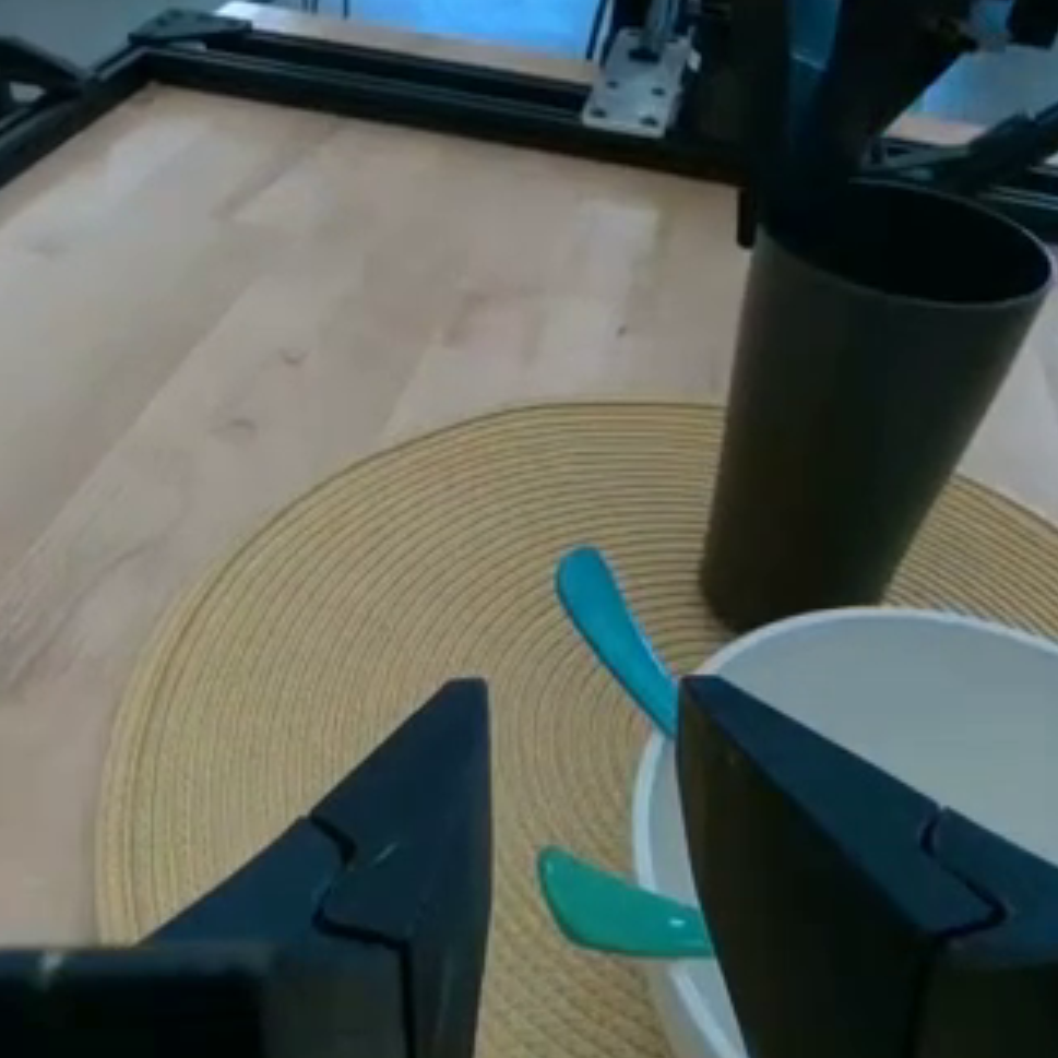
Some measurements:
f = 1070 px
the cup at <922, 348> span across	2.6 in
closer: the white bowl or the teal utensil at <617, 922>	the teal utensil
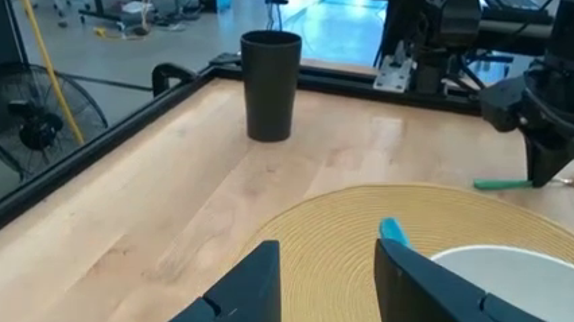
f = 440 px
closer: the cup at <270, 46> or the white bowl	the white bowl
